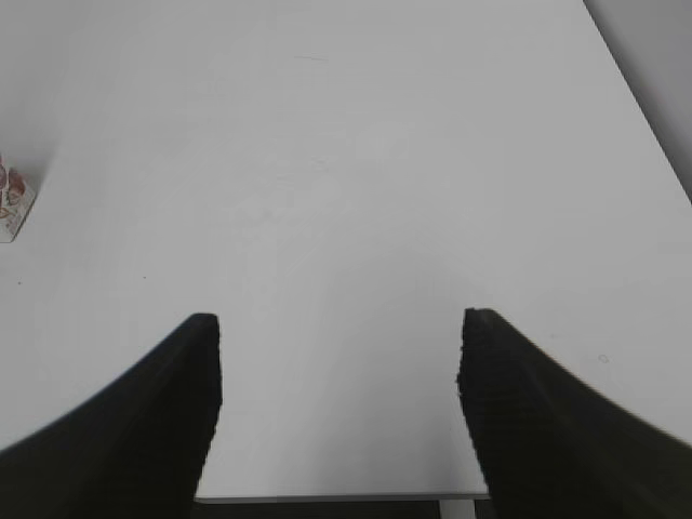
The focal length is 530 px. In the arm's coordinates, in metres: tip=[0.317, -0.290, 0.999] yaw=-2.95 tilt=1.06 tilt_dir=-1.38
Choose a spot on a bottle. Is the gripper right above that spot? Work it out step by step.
Bottle: at (12, 202)
Where the gripper would land: below the image
Error right in the image ≈ -0.257 m
Error up in the image ≈ 0.228 m
Image right, in the arm's axes = (cos(yaw), sin(yaw)) = (cos(-2.95), sin(-2.95)) = (-0.982, -0.190)
Image up, in the arm's axes = (-sin(yaw), cos(yaw)) = (0.190, -0.982)
Move = error right · image right + error up · image up = -0.257 · (-0.982, -0.190) + 0.228 · (0.190, -0.982) = (0.296, -0.175) m
Target = tip + move = (0.317, -0.290) + (0.296, -0.175) = (0.613, -0.465) m
Length of the move = √(0.296² + (-0.175)²) = 0.344 m
Lined up (within 0.02 m)? 0.344 ≥ 0.02, so no
